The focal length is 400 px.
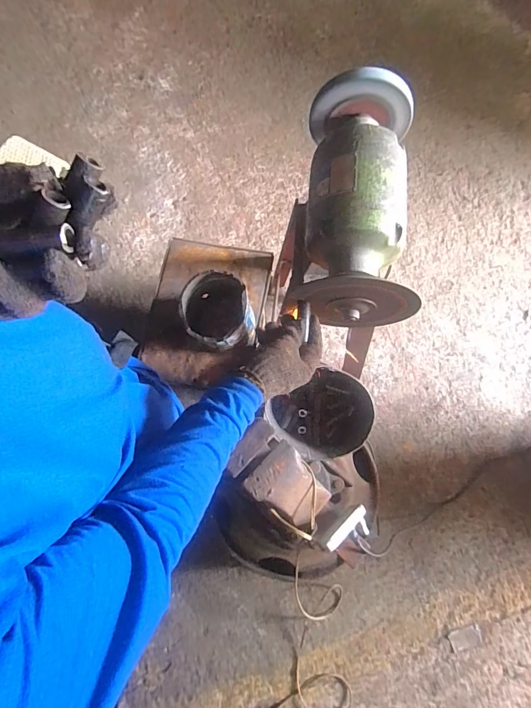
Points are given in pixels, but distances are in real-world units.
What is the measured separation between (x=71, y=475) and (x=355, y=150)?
0.58 metres

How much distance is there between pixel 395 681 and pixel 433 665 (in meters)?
0.13

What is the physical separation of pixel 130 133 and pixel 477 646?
2.38 meters

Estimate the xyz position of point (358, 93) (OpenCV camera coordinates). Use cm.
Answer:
(15.6, -43.6, 66.3)

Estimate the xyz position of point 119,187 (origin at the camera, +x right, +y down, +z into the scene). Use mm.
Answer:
(-627, -718, 1705)

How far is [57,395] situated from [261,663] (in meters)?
1.35

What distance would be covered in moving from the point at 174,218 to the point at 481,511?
1.60 m

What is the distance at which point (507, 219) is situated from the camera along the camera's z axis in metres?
1.66

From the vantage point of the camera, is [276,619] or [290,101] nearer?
[276,619]

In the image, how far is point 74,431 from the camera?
0.36 metres

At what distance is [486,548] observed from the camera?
4.405ft

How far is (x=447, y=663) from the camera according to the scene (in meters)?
1.28

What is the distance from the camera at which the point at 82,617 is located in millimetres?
266

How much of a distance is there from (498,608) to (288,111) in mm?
2179

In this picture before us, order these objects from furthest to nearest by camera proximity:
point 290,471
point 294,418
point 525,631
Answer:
point 525,631 > point 294,418 > point 290,471

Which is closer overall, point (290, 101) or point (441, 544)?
point (441, 544)

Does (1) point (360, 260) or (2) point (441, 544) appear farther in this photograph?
(2) point (441, 544)

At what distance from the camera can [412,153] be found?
5.727ft

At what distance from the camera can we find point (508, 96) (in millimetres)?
1862

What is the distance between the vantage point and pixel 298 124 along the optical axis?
175.5cm

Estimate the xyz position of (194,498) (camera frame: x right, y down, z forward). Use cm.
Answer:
(-7.7, 15.8, 43.4)

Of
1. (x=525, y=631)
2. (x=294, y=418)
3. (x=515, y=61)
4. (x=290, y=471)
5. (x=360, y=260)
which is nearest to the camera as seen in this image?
(x=360, y=260)

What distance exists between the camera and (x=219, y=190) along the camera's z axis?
171.0cm
